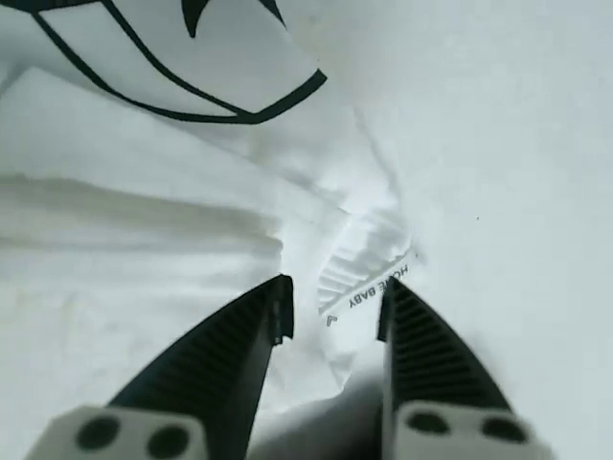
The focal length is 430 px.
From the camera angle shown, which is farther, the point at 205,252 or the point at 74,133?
the point at 205,252

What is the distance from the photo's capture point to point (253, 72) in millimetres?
158

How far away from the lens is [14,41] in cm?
13.9

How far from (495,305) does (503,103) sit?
95 mm

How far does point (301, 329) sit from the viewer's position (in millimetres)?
194

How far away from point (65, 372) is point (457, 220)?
0.584 ft

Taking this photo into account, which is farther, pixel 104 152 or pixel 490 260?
pixel 490 260

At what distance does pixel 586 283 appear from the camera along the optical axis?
22.0cm

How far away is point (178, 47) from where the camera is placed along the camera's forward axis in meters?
0.150

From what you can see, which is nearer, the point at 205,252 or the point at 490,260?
the point at 205,252

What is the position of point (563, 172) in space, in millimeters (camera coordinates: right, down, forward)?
(113, -26, 198)

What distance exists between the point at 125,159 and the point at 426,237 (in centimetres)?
12.7

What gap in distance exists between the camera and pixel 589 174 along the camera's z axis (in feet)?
0.661

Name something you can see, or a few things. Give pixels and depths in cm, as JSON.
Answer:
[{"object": "white shirt", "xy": [144, 240], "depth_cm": 16.8}, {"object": "collar label", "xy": [369, 286], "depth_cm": 18.9}]

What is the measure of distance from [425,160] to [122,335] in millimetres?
145

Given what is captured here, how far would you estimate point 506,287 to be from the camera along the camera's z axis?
211 mm

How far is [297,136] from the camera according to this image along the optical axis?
168 mm

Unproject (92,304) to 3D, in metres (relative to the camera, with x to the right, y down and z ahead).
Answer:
(-0.088, 0.029, 0.171)
